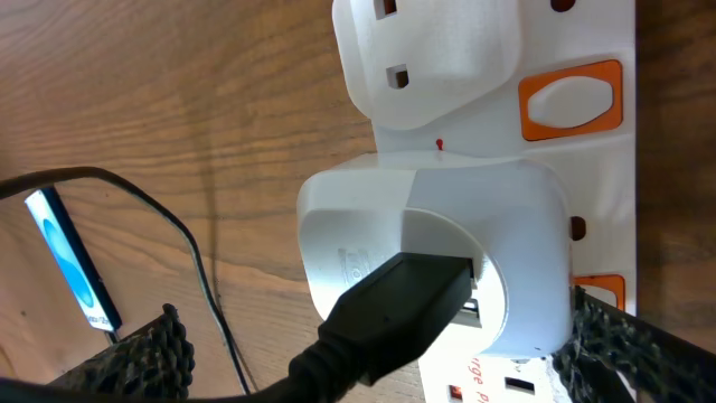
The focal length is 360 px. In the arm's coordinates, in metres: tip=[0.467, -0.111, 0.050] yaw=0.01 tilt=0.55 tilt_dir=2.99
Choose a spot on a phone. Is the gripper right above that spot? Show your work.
Phone: at (43, 202)
Going straight down, the gripper lands at: (433, 244)
Gap right in the picture ≈ -0.379 m
Gap up in the picture ≈ -0.054 m (as if seen from straight overhead; perspective puts the point's pixel above the landing spot)
Picture right, in the arm's axes = (cos(yaw), sin(yaw)) = (cos(0.01), sin(0.01)) = (1.000, 0.010)
Picture up, in the arm's axes = (-sin(yaw), cos(yaw)) = (-0.010, 1.000)
Move = gap right × picture right + gap up × picture up = -0.379 × (1.000, 0.010) + (-0.054) × (-0.010, 1.000) = (-0.378, -0.058) m
Target = tip + move = (0.467, -0.111) + (-0.378, -0.058) = (0.089, -0.169) m
Distance to move = √((-0.378)² + (-0.058)²) = 0.382 m
Lined up (within 0.02 m)? 0.382 ≥ 0.02, so no
